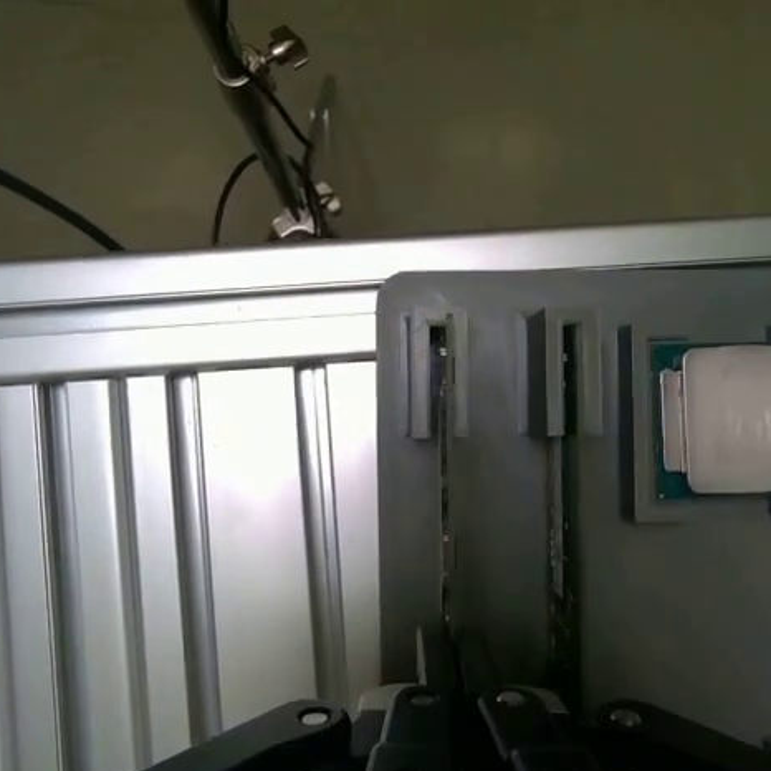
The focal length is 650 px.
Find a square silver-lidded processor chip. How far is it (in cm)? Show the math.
Location: (743, 419)
Edges: (740, 342), (744, 495)
Span in the image = √((744 − 740)² + (495 − 342)²) = 153 px
Physical span ≈ 4.3 cm
Depth = focal length × physical span ÷ span in the image = 650 × 4.3 ÷ 153 = 18.3 cm
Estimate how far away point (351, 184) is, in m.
1.053
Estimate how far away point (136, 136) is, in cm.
105.6
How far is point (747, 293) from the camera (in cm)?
19.7
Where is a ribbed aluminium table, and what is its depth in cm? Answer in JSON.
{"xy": [119, 546], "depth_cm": 20.1}
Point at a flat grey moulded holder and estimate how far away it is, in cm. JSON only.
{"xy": [732, 629], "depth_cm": 19.5}
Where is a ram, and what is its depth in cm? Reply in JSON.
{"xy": [445, 497], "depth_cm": 18.6}
